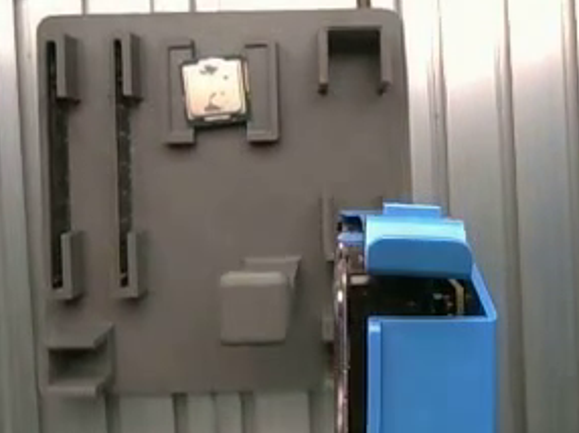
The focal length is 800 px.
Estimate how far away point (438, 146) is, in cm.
47.0
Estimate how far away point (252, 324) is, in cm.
32.3
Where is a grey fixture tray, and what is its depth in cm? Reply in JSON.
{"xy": [199, 191], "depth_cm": 45.8}
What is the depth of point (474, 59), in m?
0.470
